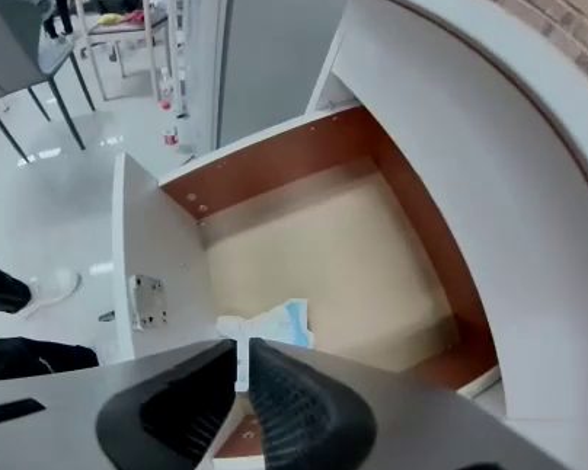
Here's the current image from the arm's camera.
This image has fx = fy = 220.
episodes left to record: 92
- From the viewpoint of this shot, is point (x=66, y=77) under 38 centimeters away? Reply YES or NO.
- NO
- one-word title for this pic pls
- Compartment
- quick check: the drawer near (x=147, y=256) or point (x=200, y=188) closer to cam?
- The drawer near (x=147, y=256)
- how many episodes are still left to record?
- 92 episodes
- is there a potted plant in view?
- No, there's no potted plant in view.
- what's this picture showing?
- A gripper is over an open white compartment with brown inner sides and a crumpled white and blue item inside, with chairs and a shiny floor in the background.
